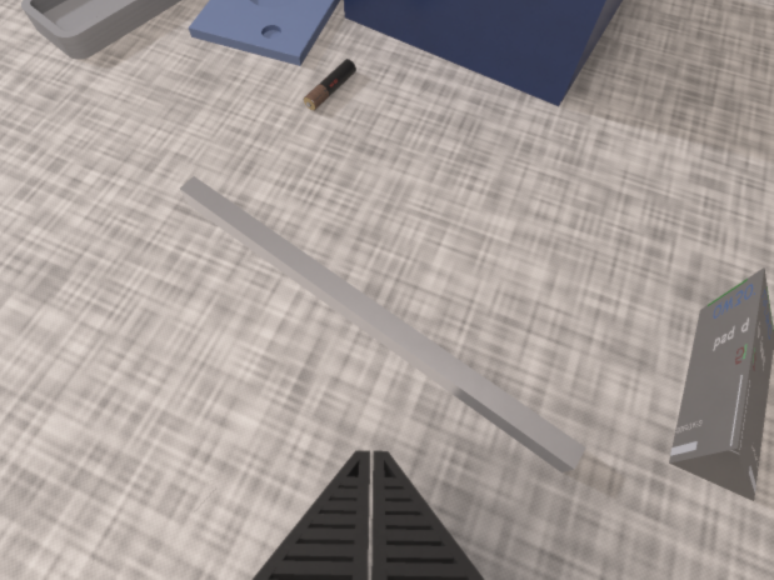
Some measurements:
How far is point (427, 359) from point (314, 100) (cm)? 18.6
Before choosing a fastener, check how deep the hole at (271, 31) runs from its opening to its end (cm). 0.4
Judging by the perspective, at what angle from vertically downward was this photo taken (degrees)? 25
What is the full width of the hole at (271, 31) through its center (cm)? 1.4
